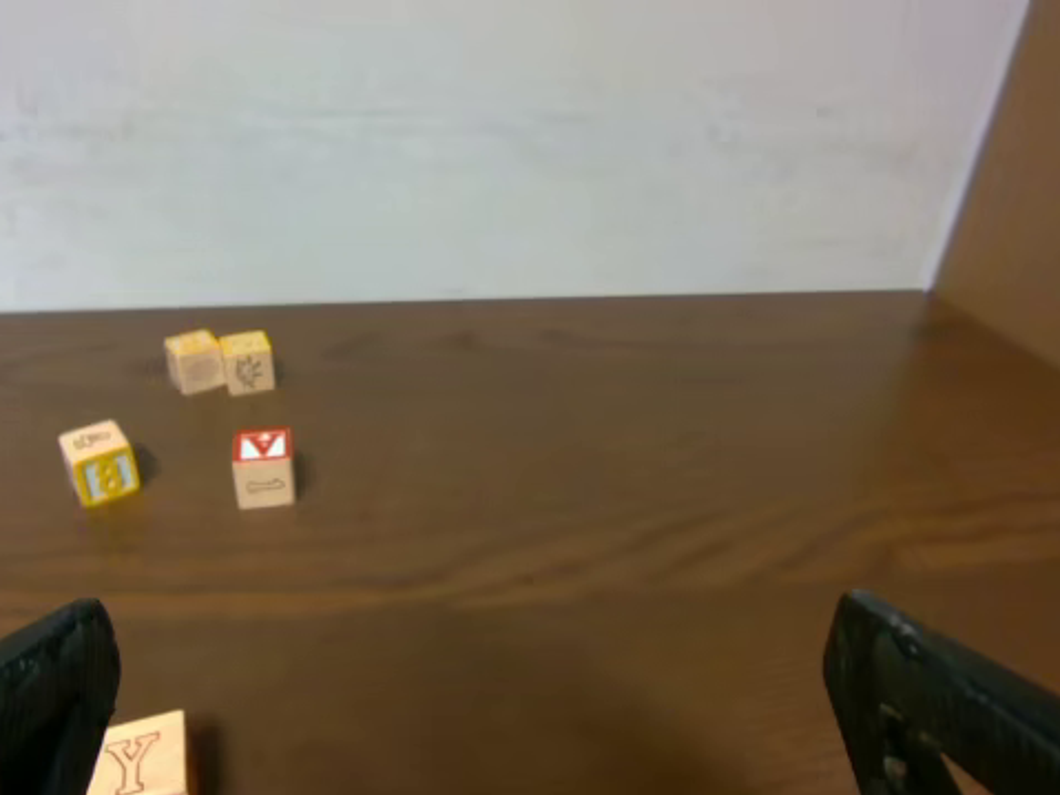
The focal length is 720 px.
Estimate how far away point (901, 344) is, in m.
0.57
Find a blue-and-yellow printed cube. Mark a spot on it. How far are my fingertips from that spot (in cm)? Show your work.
Where the fingertips would meet: at (454, 659), depth ≈ 9.5 cm
Blue-and-yellow printed cube: at (94, 463), depth ≈ 36.5 cm
Forward = object depth - fingertip depth = 36.5 - 9.5 = 27.0 cm
Right of the fingertips ≈ -18.5 cm
Down from the fingertips ≈ 0.0 cm
Straight-line distance = √(forward² + right² + down²) = √(27.0² + (-18.5)² + 0.0²) = 32.7 cm
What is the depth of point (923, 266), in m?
0.65
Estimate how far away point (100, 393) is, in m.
0.47
